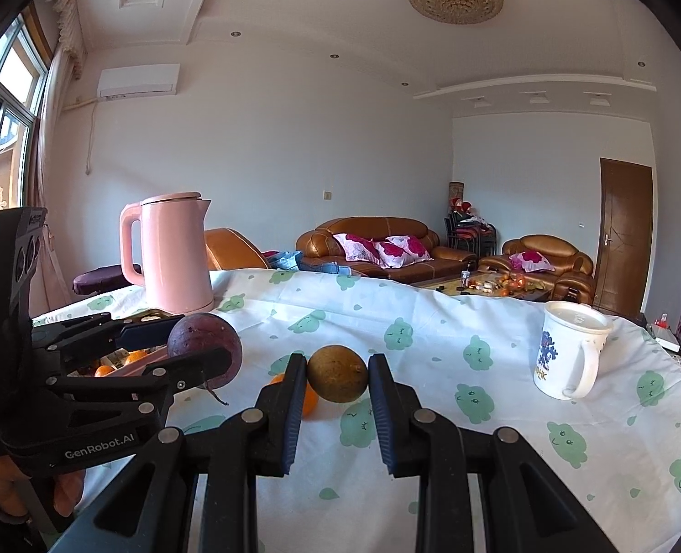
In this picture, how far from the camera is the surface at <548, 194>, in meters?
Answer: 3.071
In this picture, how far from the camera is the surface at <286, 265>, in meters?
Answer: 1.513
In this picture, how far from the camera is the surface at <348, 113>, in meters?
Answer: 3.015
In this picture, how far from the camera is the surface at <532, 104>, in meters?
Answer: 2.764
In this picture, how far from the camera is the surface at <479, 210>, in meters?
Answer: 4.025
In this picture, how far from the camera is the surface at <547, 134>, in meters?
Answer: 2.869
